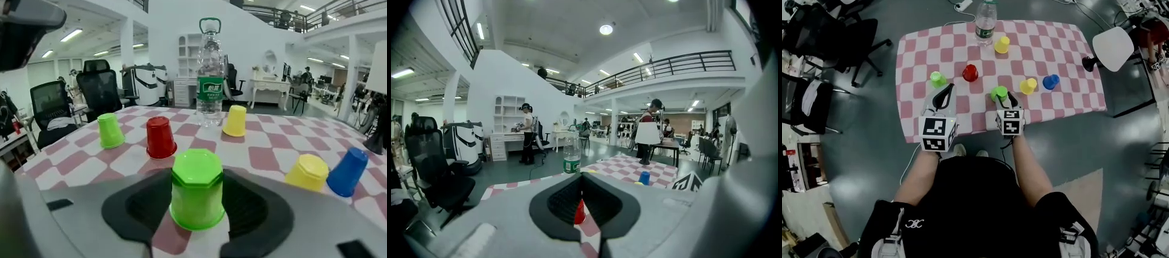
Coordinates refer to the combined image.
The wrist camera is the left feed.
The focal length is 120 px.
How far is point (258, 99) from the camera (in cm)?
326.2
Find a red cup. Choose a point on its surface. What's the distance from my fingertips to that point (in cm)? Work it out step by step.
Where the fingertips would meet: pixel (190, 168), depth ≈ 10.7 cm
Red cup: pixel (159, 136), depth ≈ 23.8 cm
Forward = object depth − fingertip depth = 23.8 − 10.7 = 13.1 cm
Right of the fingertips ≈ -7.1 cm
Down from the fingertips ≈ -0.4 cm
Distance = √(forward² + right² + down²) = √(13.1² + (-7.1)² + (-0.4)²) = 14.9 cm
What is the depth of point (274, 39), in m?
2.640
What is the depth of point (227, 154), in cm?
26.6
